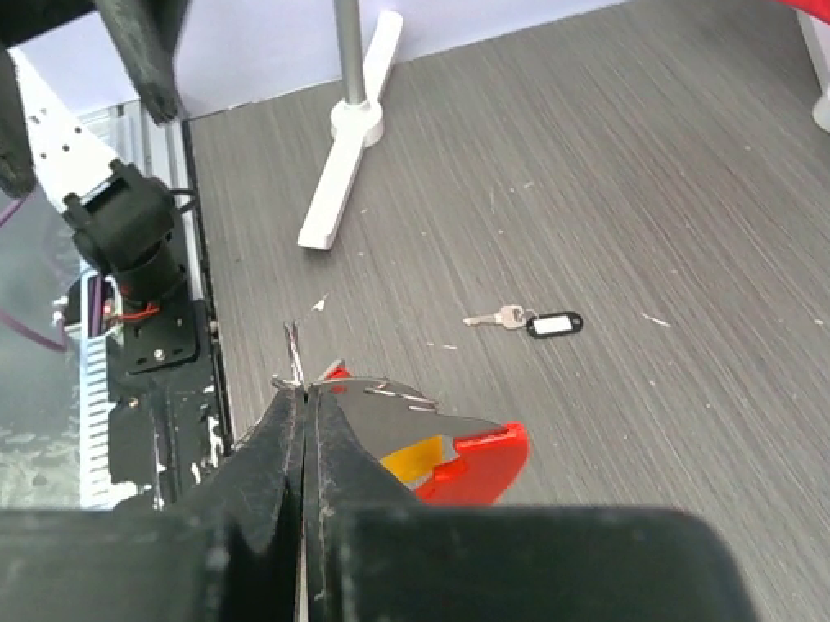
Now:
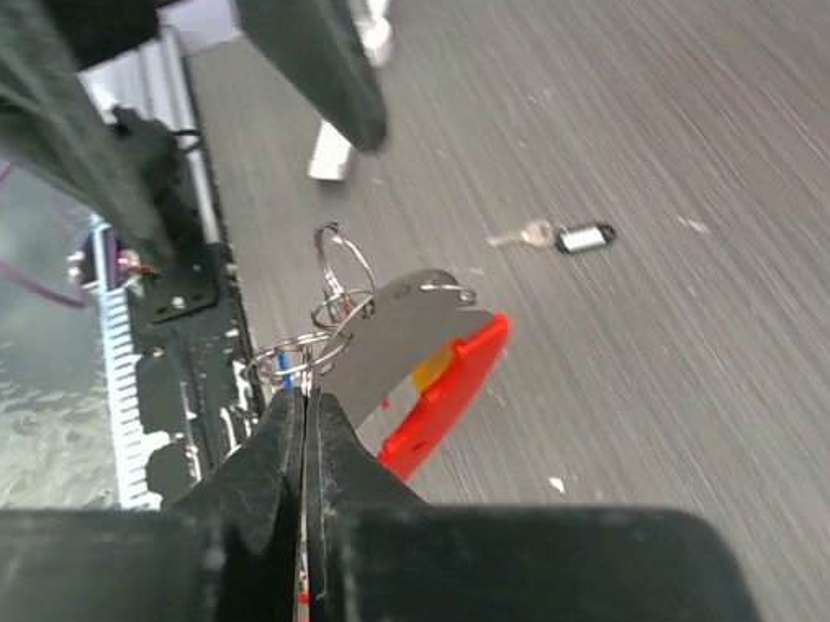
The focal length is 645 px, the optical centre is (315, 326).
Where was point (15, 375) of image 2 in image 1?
out of view
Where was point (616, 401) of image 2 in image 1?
[577, 484]
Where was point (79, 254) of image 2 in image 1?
[64, 299]
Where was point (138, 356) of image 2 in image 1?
[113, 404]
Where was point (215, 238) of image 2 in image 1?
[200, 294]
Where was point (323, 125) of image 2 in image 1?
[313, 196]
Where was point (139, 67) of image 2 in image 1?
[141, 127]
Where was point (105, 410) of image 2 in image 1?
[75, 456]
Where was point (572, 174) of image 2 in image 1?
[545, 263]
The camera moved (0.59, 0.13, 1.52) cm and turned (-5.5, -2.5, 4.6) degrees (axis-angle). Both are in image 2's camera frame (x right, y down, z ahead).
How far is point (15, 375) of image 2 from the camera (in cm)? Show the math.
In image 1: out of view, so can't triangulate
Depth by eye ≈ 60.7 cm
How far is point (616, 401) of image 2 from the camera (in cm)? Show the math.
In image 1: (577, 484)
Lens distortion: small
With the camera's turn undone = (577, 484) rotated by (5.5, 2.5, -4.6) degrees = (615, 400)
Disparity in x = 615 - 616 = -1 px, too small to triangulate
Depth by eye ≈ 46.5 cm
